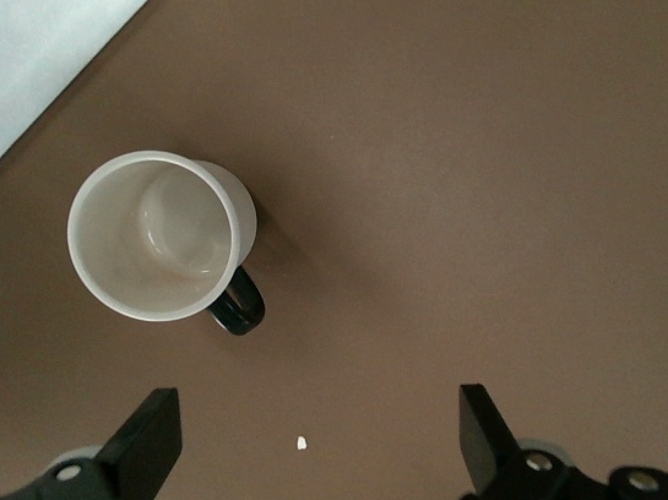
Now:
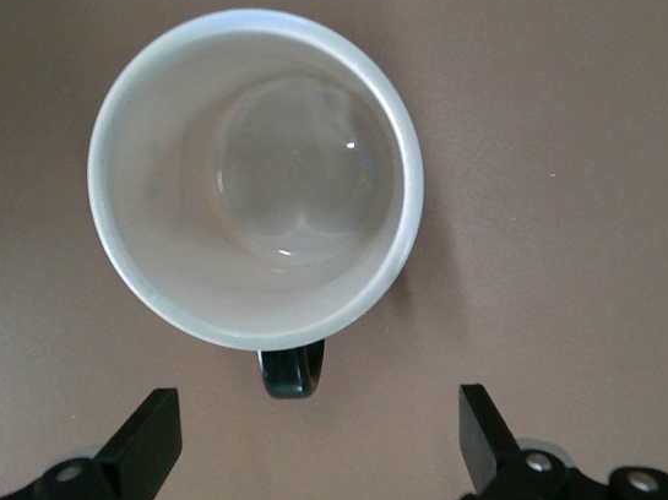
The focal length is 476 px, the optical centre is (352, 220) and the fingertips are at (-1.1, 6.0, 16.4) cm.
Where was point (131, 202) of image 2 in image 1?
[109, 280]
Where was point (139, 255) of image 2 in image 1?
[125, 300]
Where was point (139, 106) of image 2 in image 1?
[86, 231]
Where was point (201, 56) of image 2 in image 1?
[103, 191]
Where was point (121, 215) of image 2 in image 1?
[106, 286]
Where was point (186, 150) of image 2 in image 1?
[126, 242]
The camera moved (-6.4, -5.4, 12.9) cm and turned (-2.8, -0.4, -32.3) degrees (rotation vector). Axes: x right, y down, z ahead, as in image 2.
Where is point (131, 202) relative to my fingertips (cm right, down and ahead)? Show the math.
Same point in image 1: (109, 280)
Lens distortion: small
With the camera's turn undone = (109, 280) rotated by (2.8, 0.4, 32.3) degrees = (124, 120)
Shift in y = 120 - 202 = -82 px
Pixels from centre = 120 - 220 = -100 px
Depth = (focal length · move down - pixels from centre · move ahead) / shift = (476 · (-5.4) - (-100) · 12.9) / (-82) = (-2570.4 - (-1290)) / (-82) = -1280.4 / (-82) = 15.6 cm
Right of the camera = (x - centre x) · depth / focal length = (131 - 352) · 15.6 / 476 = -7.2 cm
Down from the camera = (y - centre y) · depth / focal length = (202 - 220) · 15.6 / 476 = -0.6 cm
Offset = (right, down, depth) - fingertips = (-7.2, -0.6, 15.6) - (-1.1, 6.0, 16.4) = (-6.1, -6.6, -0.8) cm
Would closing now pinch that exact spot? no
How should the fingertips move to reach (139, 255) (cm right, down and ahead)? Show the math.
Same point in image 1: (125, 300)
Lens distortion: small
With the camera's turn undone = (125, 300) rotated by (2.8, 0.4, 32.3) degrees = (128, 145)
Shift in y = 145 - 255 = -110 px
Pixels from centre = 145 - 220 = -75 px
Depth = (focal length · move down - pixels from centre · move ahead) / shift = (476 · (-5.4) - (-75) · 12.9) / (-110) = (-2570.4 - (-967.5)) / (-110) = -1602.9 / (-110) = 14.6 cm
Right of the camera = (x - centre x) · depth / focal length = (139 - 352) · 14.6 / 476 = -6.5 cm
Down from the camera = (y - centre y) · depth / focal length = (255 - 220) · 14.6 / 476 = 1.1 cm
Offset = (right, down, depth) - fingertips = (-6.5, 1.1, 14.6) - (-1.1, 6.0, 16.4) = (-5.4, -4.9, -1.8) cm
Would closing now pinch that exact spot? no
